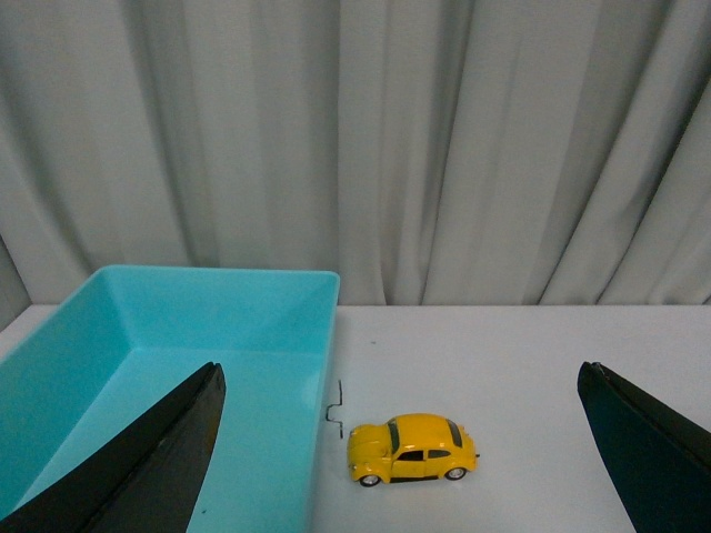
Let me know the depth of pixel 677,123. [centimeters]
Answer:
The distance from the camera to pixel 677,123 is 44.3 cm.
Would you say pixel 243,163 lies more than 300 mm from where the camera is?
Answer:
yes
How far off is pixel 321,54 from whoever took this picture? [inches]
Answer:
Relative to the camera, pixel 321,54 sits at a depth of 15.9 in.
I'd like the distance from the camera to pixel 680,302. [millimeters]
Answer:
Pixel 680,302 has a depth from the camera of 579 mm.
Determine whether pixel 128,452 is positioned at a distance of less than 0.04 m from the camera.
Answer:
no
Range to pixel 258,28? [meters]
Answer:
In this image, the depth of pixel 258,28 is roughly 0.383 m.
